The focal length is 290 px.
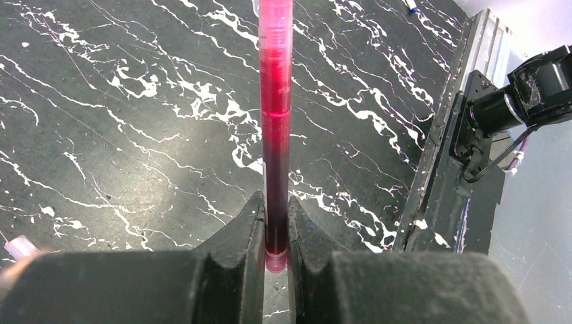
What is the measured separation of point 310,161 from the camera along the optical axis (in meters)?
0.331

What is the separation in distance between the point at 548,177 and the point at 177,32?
0.653 m

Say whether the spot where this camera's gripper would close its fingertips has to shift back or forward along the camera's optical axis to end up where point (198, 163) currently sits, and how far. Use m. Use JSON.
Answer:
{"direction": "forward", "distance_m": 0.130}

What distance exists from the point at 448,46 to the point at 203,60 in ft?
1.456

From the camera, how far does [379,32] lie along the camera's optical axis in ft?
1.462

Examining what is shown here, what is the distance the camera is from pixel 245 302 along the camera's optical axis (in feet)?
0.201

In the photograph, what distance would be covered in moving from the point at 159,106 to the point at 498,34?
681mm

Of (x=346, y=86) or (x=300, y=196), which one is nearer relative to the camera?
(x=300, y=196)

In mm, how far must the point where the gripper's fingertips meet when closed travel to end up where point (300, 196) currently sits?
166

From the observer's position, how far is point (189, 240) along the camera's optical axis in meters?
0.257

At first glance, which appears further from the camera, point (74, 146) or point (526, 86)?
point (526, 86)

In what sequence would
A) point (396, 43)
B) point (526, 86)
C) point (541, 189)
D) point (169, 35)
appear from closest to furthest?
point (169, 35)
point (526, 86)
point (396, 43)
point (541, 189)

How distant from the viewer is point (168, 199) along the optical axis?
259mm

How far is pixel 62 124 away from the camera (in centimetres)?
24.2

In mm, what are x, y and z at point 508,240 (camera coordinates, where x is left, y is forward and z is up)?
(-339, 429, -113)

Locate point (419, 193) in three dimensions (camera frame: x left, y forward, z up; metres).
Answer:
(-0.185, 0.386, -0.038)

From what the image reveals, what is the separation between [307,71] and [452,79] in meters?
0.286

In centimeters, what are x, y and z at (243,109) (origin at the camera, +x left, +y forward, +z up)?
(4.0, 31.5, 6.0)

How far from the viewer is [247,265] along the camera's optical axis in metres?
0.067

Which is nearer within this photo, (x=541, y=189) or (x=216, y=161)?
(x=216, y=161)

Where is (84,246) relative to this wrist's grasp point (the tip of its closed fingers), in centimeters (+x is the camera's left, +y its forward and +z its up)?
(15.1, 7.6, -4.6)

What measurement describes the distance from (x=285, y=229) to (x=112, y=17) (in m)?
0.294

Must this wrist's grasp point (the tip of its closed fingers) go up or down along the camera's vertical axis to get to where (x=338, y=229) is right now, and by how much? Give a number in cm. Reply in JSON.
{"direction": "down", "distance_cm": 5.4}

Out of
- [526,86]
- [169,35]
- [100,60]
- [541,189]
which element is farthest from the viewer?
[541,189]

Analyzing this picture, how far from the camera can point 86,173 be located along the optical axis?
23.9 centimetres

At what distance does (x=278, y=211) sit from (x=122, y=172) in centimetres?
19.6

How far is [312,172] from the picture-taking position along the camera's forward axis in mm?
327
